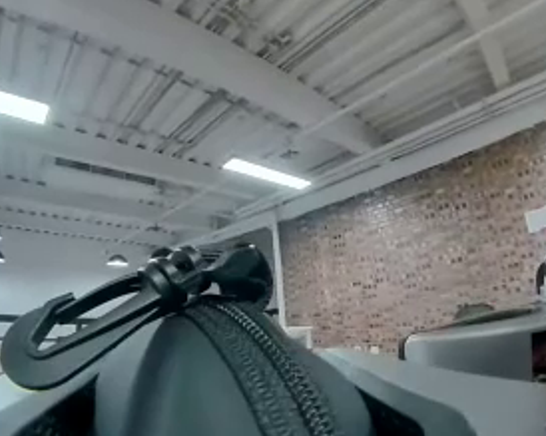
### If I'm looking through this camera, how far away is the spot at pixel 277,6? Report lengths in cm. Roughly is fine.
195 cm

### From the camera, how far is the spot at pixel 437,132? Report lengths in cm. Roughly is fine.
331 cm

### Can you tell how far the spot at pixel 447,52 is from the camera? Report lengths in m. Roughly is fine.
2.09 m

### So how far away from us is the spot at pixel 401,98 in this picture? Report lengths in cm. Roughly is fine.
328 cm

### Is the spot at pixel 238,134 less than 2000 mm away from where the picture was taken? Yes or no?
no

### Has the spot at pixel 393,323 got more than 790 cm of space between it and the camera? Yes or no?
no

